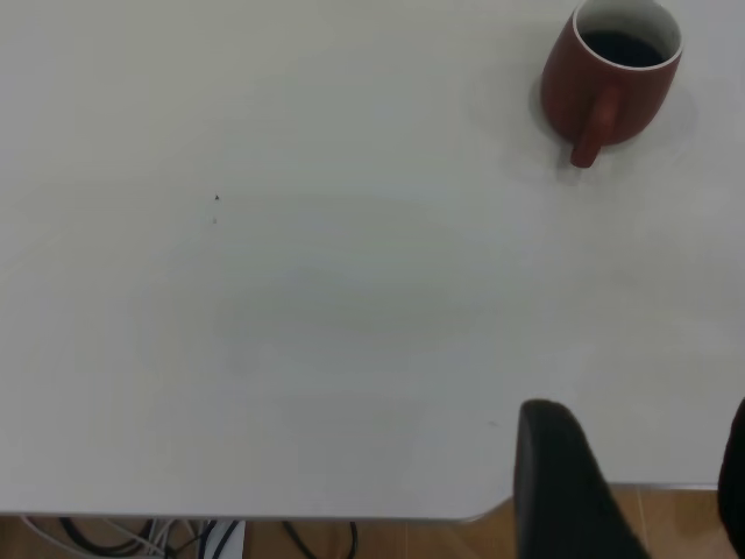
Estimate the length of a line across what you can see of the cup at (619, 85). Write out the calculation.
Physical size ≈ 9.2 cm
Edge pixels: (550, 51), (661, 106)
Size in the image = √((661 − 550)² + (106 − 51)²) = 124 px
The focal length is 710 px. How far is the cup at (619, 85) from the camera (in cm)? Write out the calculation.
Distance from the camera = focal length × physical size ÷ size in the image = 710 × 9.2 ÷ 124 = 52.7 cm
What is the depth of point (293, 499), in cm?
45.3
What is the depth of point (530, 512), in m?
0.09
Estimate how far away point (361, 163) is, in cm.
56.2
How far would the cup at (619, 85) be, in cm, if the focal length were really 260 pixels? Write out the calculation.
Distance from the camera = focal length × physical size ÷ size in the image = 260 × 9.2 ÷ 124 = 19.3 cm
